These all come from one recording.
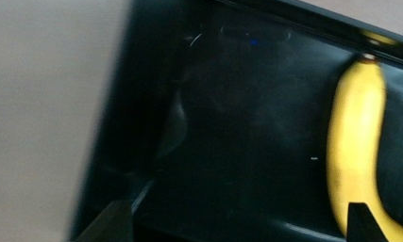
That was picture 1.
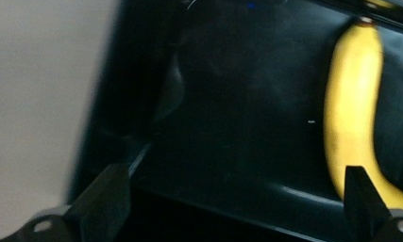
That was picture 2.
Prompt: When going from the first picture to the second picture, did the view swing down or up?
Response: down

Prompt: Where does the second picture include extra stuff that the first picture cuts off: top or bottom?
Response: bottom

